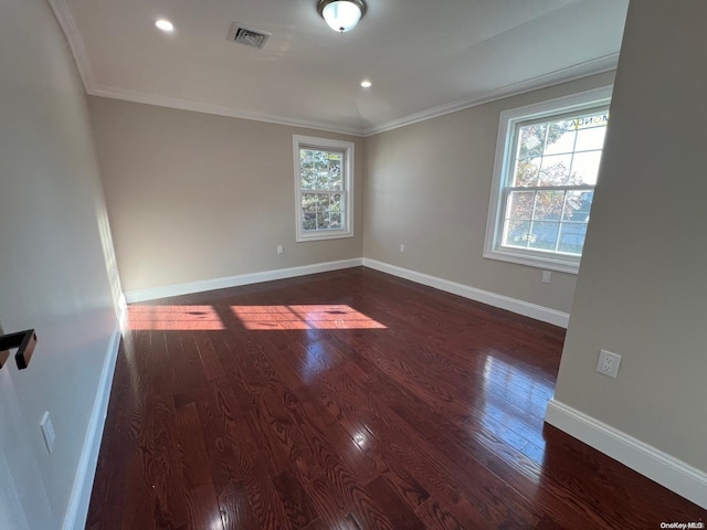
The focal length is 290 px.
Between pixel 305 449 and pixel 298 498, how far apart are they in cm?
24

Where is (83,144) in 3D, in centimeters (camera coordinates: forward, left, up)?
(232, 217, 97)

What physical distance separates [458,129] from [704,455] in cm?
336

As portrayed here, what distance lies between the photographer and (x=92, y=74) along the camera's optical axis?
271 centimetres

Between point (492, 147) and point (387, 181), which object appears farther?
point (387, 181)

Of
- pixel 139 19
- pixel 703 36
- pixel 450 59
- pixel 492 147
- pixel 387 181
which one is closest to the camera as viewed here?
pixel 703 36

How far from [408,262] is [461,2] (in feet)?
10.0

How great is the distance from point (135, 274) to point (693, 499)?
4.62 m

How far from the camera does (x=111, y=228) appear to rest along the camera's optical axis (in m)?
3.18

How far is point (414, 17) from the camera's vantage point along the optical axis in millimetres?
2084

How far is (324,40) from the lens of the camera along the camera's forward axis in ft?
7.80

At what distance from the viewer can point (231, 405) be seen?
1.74 m

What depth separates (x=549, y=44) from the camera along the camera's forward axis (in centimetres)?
229

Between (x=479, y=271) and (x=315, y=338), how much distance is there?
2187 mm

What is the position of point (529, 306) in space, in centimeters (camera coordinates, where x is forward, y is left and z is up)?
(310, -189, -44)

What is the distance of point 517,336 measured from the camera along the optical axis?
8.76ft

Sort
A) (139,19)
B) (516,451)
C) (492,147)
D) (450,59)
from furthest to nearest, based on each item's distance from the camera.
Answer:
1. (492,147)
2. (450,59)
3. (139,19)
4. (516,451)

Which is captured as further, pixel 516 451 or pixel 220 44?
pixel 220 44

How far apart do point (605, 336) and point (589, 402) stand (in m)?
0.37

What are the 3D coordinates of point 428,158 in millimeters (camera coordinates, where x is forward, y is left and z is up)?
(3920, -1010, 1444)

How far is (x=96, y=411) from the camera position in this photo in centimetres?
152

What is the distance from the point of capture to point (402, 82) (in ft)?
10.3

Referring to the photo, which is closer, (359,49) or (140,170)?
(359,49)
